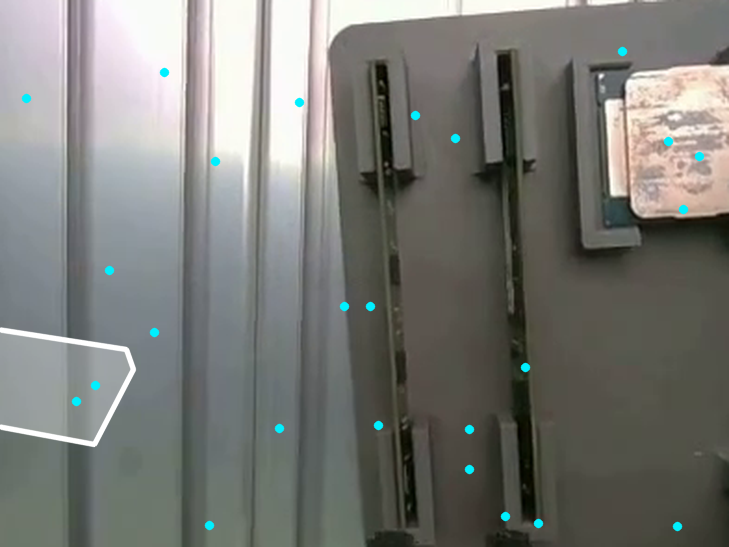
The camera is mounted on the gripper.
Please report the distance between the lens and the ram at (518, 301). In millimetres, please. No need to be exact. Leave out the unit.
211
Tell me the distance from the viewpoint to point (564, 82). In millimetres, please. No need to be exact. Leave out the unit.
226
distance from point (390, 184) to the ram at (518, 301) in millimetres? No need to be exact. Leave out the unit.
52
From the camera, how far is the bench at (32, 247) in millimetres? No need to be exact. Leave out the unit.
250
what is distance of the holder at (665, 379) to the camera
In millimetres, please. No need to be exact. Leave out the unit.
224
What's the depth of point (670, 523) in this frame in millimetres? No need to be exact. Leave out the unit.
224
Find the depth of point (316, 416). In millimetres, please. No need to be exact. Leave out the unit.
242
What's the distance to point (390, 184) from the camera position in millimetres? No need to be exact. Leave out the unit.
224
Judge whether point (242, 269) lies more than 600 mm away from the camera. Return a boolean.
False
